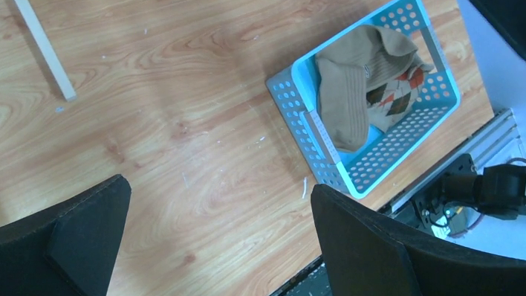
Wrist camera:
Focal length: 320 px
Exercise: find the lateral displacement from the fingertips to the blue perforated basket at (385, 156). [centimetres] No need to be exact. 26 right
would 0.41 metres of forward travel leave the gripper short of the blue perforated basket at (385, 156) No
